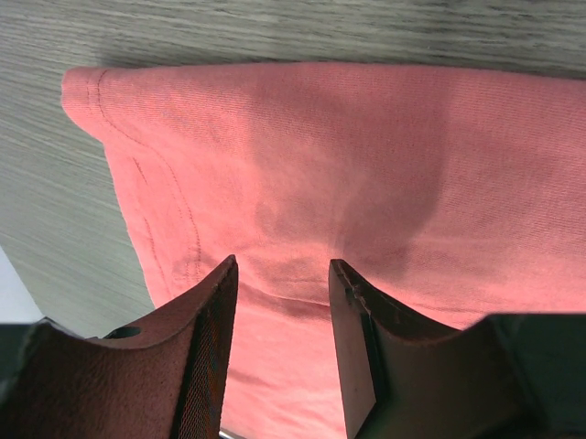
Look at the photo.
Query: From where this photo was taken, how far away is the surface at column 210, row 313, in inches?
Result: About 3.6 inches.
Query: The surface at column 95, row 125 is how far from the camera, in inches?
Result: 6.0 inches or so.
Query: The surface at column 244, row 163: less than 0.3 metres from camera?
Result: yes
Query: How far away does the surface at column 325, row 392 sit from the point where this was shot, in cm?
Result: It's roughly 23.2 centimetres from the lens.
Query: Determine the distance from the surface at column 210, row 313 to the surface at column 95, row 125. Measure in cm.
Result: Best guess: 10.8 centimetres.
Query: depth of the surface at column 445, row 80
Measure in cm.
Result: 9.9 centimetres from the camera.
